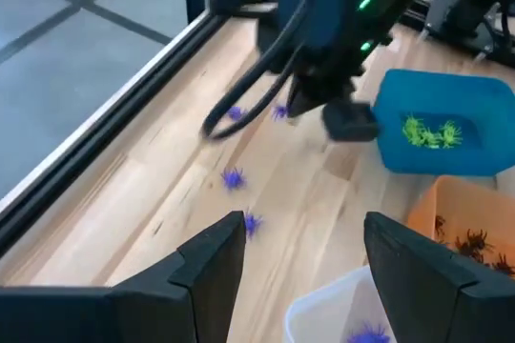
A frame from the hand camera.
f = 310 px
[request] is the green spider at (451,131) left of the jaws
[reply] no
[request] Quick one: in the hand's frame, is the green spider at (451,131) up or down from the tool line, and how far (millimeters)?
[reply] down by 40 millimeters
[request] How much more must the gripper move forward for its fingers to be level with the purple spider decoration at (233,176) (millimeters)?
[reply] 242 millimeters
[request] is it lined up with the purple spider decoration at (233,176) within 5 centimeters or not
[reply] no
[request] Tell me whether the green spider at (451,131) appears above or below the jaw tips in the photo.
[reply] above
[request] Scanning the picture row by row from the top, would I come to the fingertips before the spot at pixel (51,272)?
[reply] yes
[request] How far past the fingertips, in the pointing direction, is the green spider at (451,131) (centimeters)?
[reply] 34.6 centimeters
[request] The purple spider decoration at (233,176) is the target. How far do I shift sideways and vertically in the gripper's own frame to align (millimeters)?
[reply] left by 66 millimeters and down by 71 millimeters
